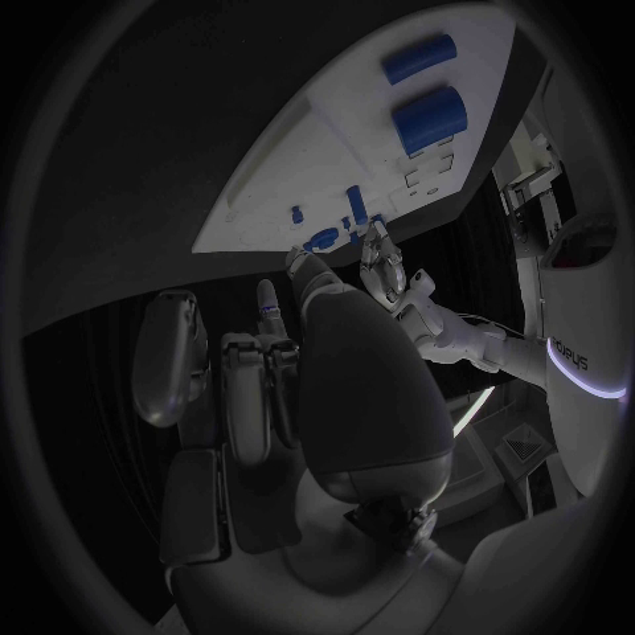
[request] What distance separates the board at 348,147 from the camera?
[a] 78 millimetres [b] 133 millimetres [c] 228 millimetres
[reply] [b] 133 millimetres
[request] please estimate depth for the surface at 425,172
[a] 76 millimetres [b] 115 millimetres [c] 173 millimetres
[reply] [c] 173 millimetres
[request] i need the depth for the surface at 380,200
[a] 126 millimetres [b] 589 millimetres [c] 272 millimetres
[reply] [c] 272 millimetres
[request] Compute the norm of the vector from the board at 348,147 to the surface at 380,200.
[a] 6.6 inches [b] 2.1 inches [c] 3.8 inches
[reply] [a] 6.6 inches
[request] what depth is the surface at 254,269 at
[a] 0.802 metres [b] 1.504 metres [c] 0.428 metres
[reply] [c] 0.428 metres
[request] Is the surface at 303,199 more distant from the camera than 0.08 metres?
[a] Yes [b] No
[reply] [a] Yes
